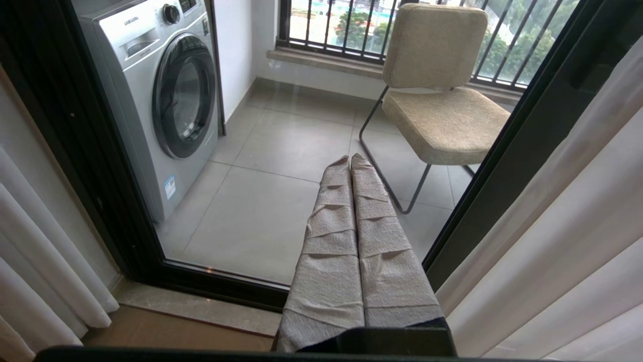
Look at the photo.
The distance between the lens and the surface at [266, 26] is 1.8 m.
Straight-line distance, the surface at [313, 140] to the surface at [221, 345]: 1.1 m.
Comparing the surface at [577, 52] and the surface at [313, 140], the more distant object is the surface at [313, 140].
Measured from the camera, the surface at [221, 345] is 1.1 m away.
Along the camera's viewing axis, the surface at [232, 180] is 1.6 m out.
From the lens, the surface at [132, 342] is about 1.1 m away.
The distance from the surface at [577, 52] to the surface at [132, 342] is 1.4 m.
